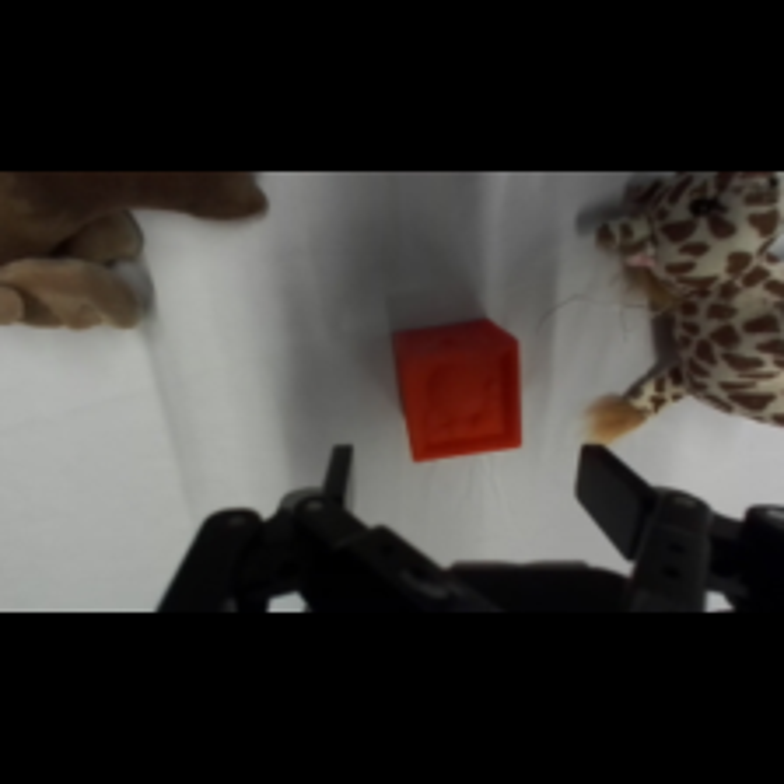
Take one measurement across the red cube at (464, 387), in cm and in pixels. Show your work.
Real span ≈ 5.7 cm
Edge pixels: (399, 397), (521, 380)
Apparent span = sqrt((521 - 399)^2 + (397 - 380)^2) = 123 px
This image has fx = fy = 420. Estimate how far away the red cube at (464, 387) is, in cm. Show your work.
Depth = focal length * real span / apparent span = 420 * 5.7 / 123 = 19.5 cm
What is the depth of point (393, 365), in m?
0.250
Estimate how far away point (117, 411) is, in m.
0.254
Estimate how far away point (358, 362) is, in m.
0.249
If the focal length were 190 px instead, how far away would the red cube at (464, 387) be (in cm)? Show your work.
Depth = focal length * real span / apparent span = 190 * 5.7 / 123 = 8.8 cm
